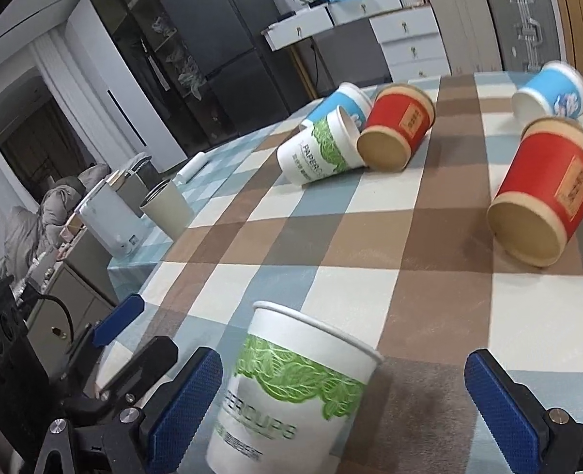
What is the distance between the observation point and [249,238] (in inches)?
12.73

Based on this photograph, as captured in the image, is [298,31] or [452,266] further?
[298,31]

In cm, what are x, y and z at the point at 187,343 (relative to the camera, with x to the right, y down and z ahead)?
(-10.0, 9.5, 25.1)

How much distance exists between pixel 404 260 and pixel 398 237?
0.025m

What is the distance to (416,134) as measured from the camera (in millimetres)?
265

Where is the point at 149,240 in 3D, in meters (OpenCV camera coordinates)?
(-0.411, -0.001, 0.787)

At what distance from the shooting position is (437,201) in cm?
22.7

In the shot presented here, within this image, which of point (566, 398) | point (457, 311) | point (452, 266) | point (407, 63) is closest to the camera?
point (566, 398)

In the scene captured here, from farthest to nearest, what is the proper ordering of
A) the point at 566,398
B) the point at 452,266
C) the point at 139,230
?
the point at 139,230 > the point at 452,266 > the point at 566,398

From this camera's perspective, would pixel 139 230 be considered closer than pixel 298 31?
Yes

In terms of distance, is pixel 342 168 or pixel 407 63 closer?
pixel 342 168

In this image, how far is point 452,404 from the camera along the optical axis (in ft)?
0.379

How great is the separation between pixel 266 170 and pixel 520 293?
379 mm

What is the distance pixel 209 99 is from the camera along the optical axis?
87.57 inches

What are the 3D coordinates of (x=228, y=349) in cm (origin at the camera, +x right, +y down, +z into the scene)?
(-5.2, 8.7, 22.2)

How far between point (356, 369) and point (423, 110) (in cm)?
27.0

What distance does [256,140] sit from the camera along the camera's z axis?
930 mm

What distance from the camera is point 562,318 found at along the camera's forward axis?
0.359ft

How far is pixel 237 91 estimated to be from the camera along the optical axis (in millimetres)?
1935

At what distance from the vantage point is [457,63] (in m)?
1.233

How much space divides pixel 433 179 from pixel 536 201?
5.47 inches

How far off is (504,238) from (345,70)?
2.180 meters

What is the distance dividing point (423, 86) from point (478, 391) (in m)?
0.521
